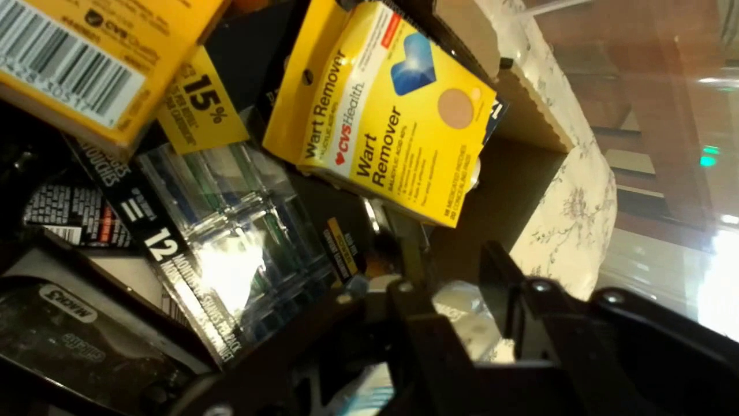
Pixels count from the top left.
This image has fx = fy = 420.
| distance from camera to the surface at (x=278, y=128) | 18 cm |
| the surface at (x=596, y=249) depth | 53 cm |
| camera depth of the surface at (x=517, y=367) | 9 cm |
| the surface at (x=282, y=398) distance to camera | 8 cm |
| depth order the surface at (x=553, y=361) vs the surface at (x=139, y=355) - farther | the surface at (x=139, y=355) |
